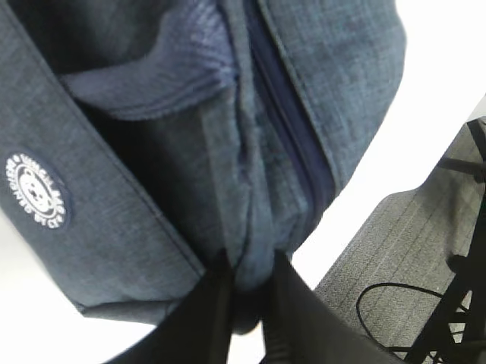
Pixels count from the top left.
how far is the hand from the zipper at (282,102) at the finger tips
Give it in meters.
0.06
